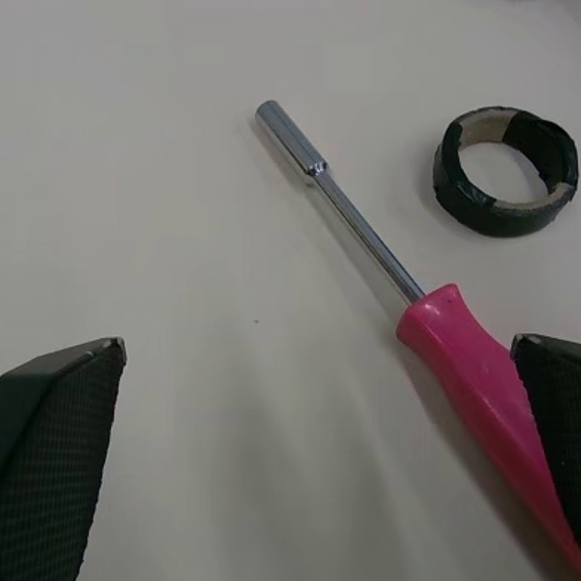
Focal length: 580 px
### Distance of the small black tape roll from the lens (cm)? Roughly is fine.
19 cm

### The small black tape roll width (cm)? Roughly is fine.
4 cm

